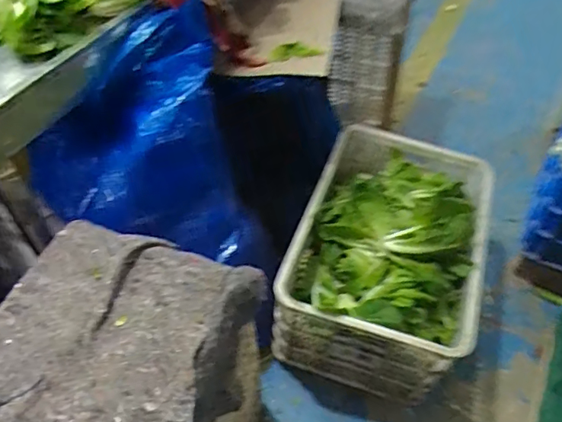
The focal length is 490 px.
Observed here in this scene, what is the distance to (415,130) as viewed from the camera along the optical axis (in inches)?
65.20

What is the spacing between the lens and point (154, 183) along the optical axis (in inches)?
39.51

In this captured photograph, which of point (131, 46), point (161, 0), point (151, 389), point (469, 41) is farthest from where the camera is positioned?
point (469, 41)

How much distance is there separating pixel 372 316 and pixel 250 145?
511 mm

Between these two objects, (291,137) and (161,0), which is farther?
(291,137)

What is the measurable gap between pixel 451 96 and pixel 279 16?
0.86 meters

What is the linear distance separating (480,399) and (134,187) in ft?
3.17

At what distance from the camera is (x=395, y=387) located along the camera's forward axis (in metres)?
1.15

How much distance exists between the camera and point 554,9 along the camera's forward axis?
1658mm

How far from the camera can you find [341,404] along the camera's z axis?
1.23 m

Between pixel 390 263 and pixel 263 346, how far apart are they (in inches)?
16.34

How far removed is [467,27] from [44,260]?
157.8 centimetres

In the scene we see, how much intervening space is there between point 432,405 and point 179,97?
2.992ft

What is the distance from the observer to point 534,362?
1189 millimetres

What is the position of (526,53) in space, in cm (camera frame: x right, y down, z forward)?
(86.4, -55.3, 172.9)

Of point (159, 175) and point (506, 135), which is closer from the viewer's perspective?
point (159, 175)

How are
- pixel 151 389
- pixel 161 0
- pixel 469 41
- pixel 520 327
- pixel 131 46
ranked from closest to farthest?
pixel 151 389 → pixel 161 0 → pixel 131 46 → pixel 520 327 → pixel 469 41

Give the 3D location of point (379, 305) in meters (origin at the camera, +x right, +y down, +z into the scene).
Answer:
(0.212, 0.203, 1.059)

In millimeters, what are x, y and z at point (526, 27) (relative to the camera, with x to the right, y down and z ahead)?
(840, -629, 1681)

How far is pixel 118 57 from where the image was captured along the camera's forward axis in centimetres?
99.2

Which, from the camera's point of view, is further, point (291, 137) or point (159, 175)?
point (291, 137)

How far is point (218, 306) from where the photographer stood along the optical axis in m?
0.74

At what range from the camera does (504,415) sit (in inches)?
47.07
